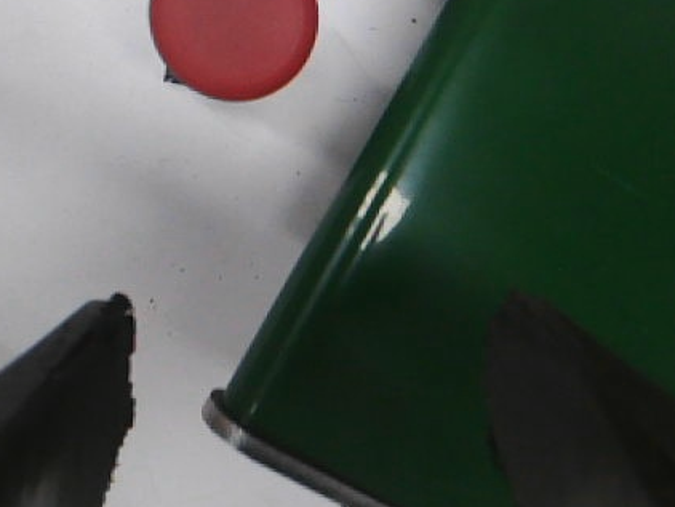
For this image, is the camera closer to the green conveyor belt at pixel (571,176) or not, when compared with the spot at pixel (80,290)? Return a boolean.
true
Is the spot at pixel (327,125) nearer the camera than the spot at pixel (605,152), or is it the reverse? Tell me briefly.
It's the spot at pixel (605,152).
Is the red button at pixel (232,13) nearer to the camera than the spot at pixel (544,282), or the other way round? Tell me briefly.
The red button at pixel (232,13) is in front.
